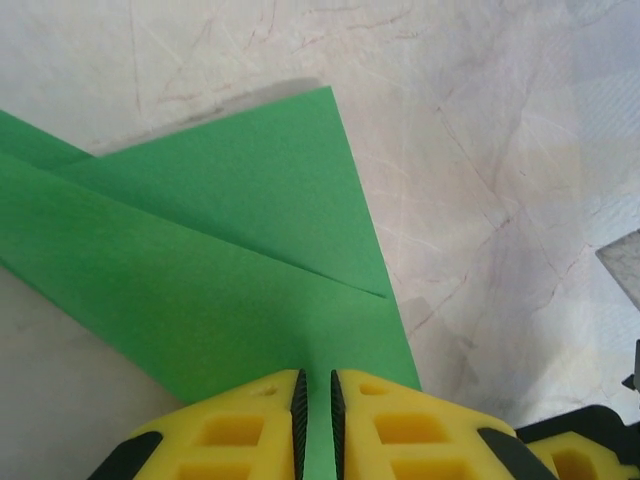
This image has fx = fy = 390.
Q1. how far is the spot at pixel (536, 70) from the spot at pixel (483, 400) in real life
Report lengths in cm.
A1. 14.1 centimeters.

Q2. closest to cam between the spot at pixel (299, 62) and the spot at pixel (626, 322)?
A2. The spot at pixel (299, 62).

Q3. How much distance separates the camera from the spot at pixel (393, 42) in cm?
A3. 11.5 centimeters.

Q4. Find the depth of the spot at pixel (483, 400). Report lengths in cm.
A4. 14.9 centimeters.

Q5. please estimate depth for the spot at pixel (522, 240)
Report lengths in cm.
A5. 16.4 centimeters.

